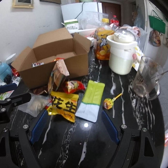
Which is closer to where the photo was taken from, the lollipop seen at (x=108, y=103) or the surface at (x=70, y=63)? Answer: the lollipop seen at (x=108, y=103)
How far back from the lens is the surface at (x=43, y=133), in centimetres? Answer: 14.8 centimetres
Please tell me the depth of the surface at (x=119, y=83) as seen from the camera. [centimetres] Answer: 25.9 centimetres
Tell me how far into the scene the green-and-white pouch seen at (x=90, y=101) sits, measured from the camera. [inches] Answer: 8.1 inches
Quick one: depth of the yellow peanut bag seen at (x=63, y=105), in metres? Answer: 0.171 metres
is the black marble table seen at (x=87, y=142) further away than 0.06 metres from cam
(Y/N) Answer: Y
